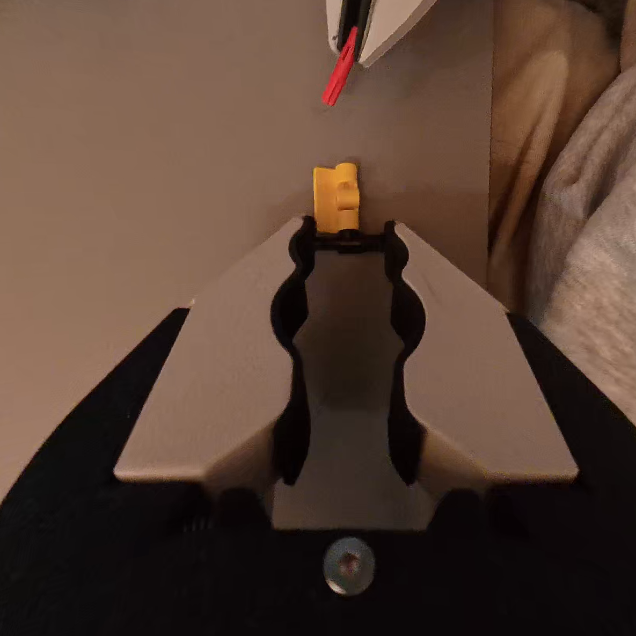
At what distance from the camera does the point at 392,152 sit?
15.7 cm

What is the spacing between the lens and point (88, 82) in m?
0.147

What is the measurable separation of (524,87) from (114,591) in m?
0.211

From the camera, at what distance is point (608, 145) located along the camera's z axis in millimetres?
153

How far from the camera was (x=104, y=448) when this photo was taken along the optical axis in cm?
7.3

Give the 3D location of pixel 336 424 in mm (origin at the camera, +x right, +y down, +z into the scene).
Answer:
(8, 35, 153)

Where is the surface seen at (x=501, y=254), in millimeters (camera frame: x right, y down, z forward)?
(75, -27, 166)

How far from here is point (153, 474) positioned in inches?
2.73

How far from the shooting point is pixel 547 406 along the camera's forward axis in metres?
0.073

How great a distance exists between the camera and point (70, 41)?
14.7 centimetres

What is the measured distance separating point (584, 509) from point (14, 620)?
0.071m

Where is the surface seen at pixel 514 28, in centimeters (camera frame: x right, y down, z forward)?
(8.9, -13.1, 17.2)

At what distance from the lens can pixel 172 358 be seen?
0.287 feet

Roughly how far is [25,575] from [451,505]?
5.4 centimetres

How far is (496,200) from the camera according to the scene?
0.169m
